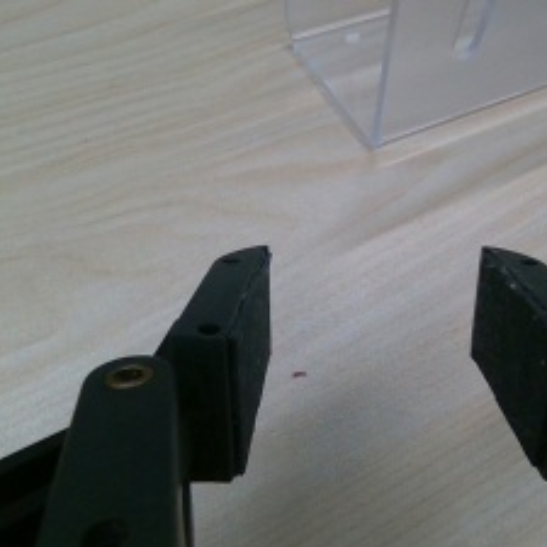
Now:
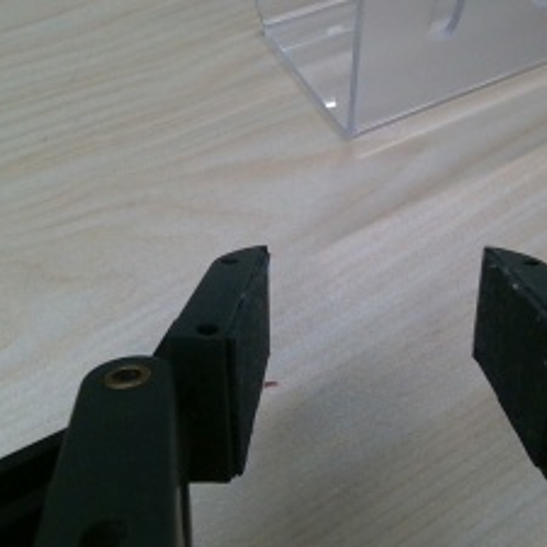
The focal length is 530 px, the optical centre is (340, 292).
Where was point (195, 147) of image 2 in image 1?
[228, 151]
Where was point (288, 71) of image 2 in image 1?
[315, 83]
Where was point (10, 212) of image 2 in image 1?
[55, 208]
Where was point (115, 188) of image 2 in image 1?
[153, 188]
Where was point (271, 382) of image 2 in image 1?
[300, 373]
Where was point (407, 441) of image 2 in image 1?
[427, 430]
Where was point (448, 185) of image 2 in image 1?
[466, 195]
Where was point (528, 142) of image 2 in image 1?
[541, 156]
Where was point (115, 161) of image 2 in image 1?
[153, 163]
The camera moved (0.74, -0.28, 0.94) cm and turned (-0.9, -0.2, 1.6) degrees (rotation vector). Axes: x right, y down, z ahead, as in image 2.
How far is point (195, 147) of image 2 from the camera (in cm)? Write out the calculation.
In image 1: (228, 151)
Lens distortion: small
With the camera's turn undone = (228, 151) rotated by (0.9, 0.2, -1.6) degrees = (225, 145)
Disparity in x = 225 - 195 = 30 px
Pixels from centre = 225 - 340 = -115 px
Depth = (focal length × move right - pixels from centre × move ahead) / disparity = (530 × 0.74 - (-115) × 0.94) / 30 = (392.2 - (-108.1)) / 30 = 500.3 / 30 = 16.7 cm
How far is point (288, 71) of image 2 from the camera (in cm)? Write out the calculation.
In image 1: (315, 83)
Lens distortion: small
With the camera's turn undone = (315, 83) rotated by (0.9, 0.2, -1.6) degrees = (311, 74)
Disparity in x = 311 - 288 = 23 px
Pixels from centre = 311 - 340 = -29 px
Depth = (focal length × move right - pixels from centre × move ahead) / disparity = (530 × 0.74 - (-29) × 0.94) / 23 = (392.2 - (-27.26)) / 23 = 419.46 / 23 = 18.2 cm
